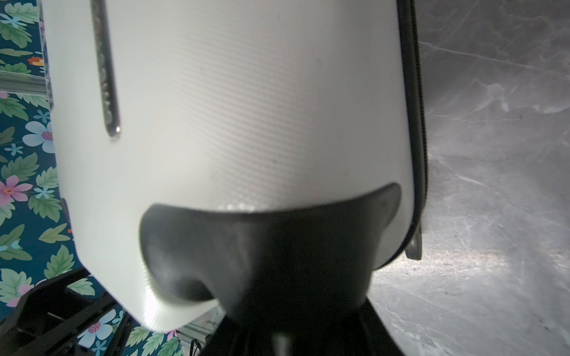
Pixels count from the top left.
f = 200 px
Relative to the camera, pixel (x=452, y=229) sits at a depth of 8.2 inches.
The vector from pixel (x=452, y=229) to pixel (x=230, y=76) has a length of 9.9 inches.
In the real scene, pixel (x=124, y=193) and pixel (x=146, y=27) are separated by 2.3 inches, point to point.
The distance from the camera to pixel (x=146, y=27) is 2.4 inches.
